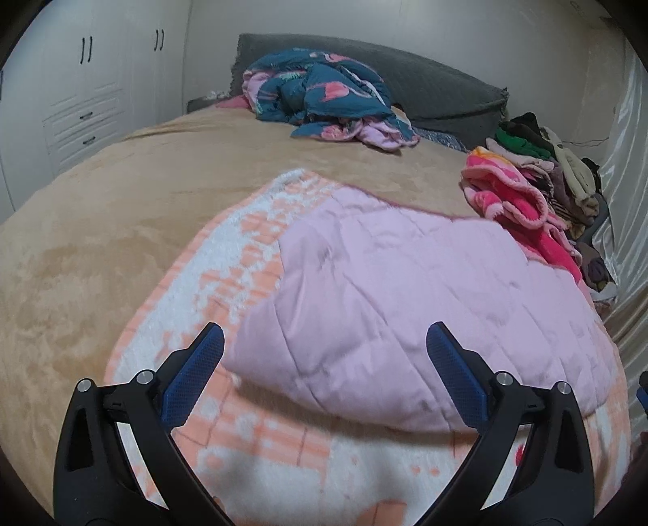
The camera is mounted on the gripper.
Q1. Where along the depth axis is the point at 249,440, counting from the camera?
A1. 16.8 centimeters

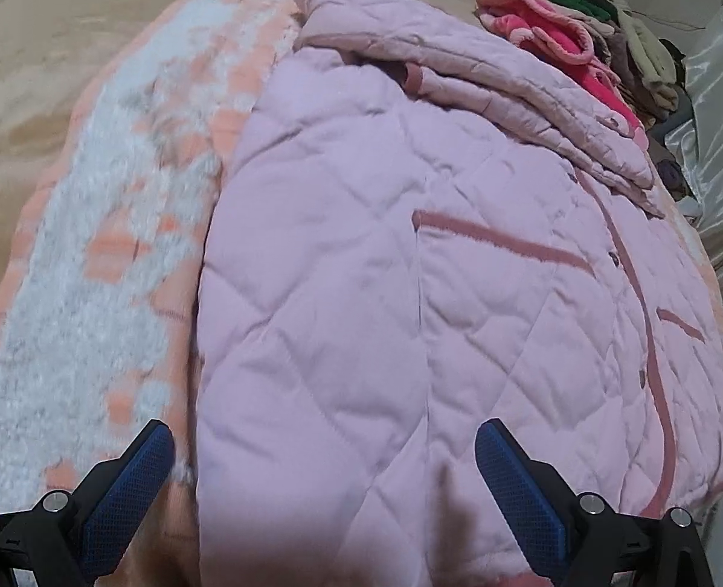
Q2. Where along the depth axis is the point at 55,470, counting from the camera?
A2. 9.7 centimeters

